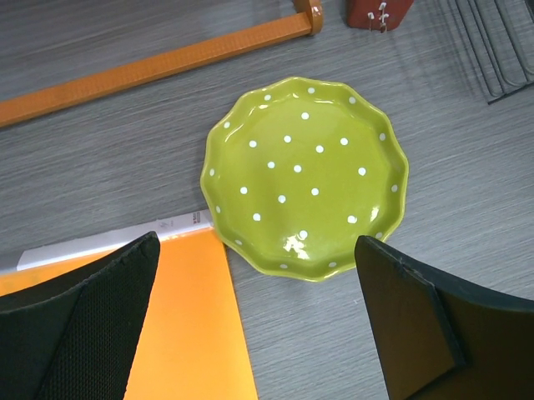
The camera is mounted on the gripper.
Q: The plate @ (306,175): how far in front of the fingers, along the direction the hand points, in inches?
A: 5.7 inches.
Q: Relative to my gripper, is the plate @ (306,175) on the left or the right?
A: Right.
